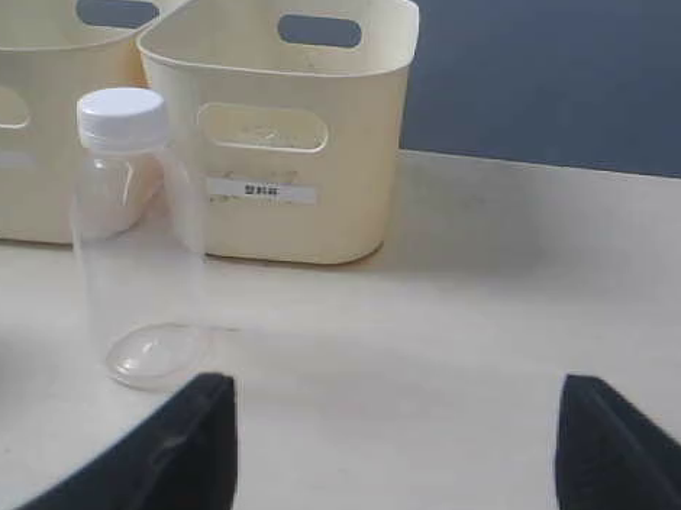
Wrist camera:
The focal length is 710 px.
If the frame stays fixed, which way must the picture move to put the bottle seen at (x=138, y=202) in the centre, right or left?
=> Right.
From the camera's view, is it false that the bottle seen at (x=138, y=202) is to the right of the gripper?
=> Yes.
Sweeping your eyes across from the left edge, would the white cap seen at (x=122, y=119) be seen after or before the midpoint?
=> Before.
